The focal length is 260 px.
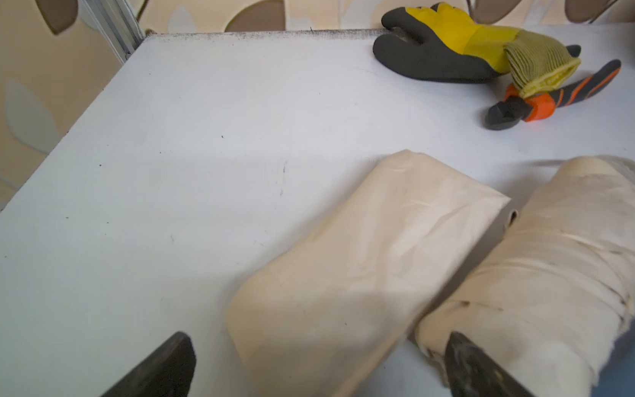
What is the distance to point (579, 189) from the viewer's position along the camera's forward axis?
0.454ft

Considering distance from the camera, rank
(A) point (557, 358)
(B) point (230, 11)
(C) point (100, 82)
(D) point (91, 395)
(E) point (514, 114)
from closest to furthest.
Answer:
(A) point (557, 358)
(D) point (91, 395)
(E) point (514, 114)
(C) point (100, 82)
(B) point (230, 11)

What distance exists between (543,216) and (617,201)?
3.8cm

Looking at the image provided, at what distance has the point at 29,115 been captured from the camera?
9.66 inches

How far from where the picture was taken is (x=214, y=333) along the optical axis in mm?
157

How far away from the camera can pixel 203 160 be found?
0.241 m

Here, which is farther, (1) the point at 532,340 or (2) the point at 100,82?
(2) the point at 100,82

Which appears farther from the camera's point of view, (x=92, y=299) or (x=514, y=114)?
(x=514, y=114)

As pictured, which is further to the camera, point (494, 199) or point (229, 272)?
point (229, 272)

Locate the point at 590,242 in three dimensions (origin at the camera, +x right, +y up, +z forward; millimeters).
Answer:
(125, -19, 116)

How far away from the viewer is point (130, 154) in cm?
25.0

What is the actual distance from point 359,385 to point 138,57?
0.442 m

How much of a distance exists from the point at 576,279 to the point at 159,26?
0.520 meters

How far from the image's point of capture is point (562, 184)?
0.475ft

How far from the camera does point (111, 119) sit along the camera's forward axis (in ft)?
0.924

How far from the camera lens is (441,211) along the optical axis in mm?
157

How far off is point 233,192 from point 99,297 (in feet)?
0.365

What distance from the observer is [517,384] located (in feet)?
0.222

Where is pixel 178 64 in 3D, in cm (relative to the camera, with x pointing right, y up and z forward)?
(-18.5, 16.7, 34.3)

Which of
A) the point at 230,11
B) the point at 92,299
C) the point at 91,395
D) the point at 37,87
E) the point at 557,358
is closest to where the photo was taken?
the point at 557,358

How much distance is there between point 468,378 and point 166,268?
186 mm

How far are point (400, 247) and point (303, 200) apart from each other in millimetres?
88

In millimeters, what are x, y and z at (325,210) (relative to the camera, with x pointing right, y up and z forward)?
(7, -9, 201)
